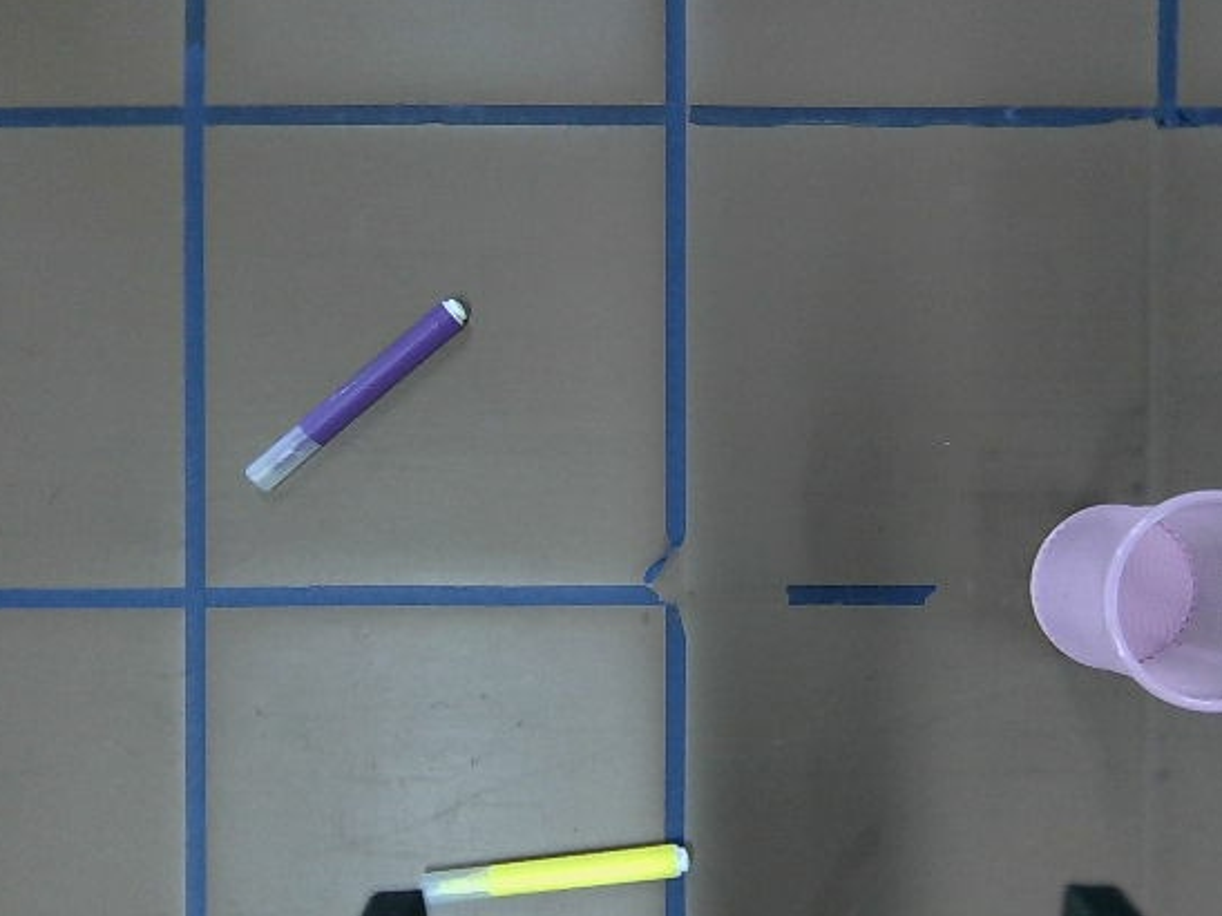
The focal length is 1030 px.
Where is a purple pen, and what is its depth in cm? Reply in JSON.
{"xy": [443, 320], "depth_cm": 50.7}
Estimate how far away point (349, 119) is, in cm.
51.4
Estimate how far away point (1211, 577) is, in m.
0.497
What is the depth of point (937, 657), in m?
0.518
